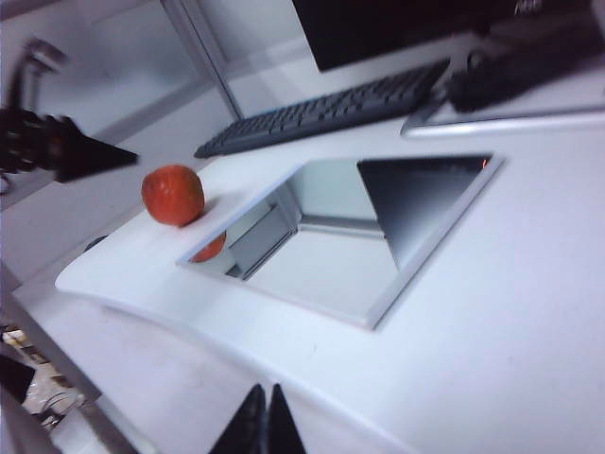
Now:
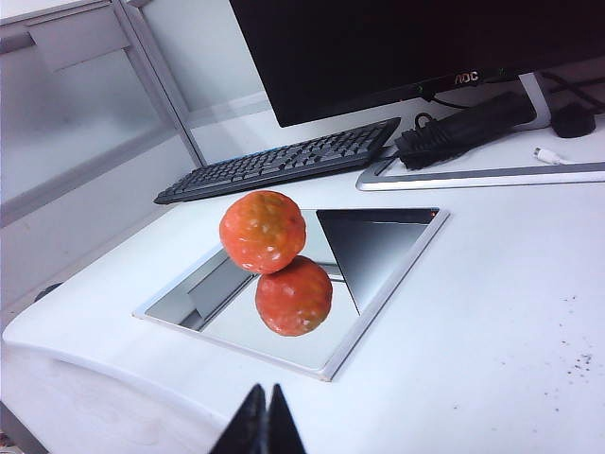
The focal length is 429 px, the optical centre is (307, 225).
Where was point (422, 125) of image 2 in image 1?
[475, 65]
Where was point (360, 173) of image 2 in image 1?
[406, 119]
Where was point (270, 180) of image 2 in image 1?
[310, 130]
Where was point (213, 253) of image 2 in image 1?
[252, 204]
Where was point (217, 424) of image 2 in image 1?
[260, 369]
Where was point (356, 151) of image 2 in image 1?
[401, 96]
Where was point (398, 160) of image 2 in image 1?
[447, 104]
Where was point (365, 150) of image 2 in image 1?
[410, 95]
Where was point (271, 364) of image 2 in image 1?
[313, 312]
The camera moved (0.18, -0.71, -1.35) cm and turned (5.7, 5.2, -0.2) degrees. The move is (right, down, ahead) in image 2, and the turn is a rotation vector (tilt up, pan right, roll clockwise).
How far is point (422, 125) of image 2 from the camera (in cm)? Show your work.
Match in image 1: (475, 65)
Lens distortion: small
Corrected for the turn = (475, 65) rotated by (-5.7, -5.2, 0.2) degrees = (428, 116)
Shift in y = 116 - 125 = -9 px, too small to triangulate
Estimated depth: about 53.2 cm
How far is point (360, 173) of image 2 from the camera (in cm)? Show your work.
Match in image 1: (406, 119)
Lens distortion: small
Corrected for the turn = (406, 119) rotated by (-5.7, -5.2, 0.2) degrees = (365, 165)
Shift in y = 165 - 173 = -8 px, too small to triangulate
Estimated depth: about 55.4 cm
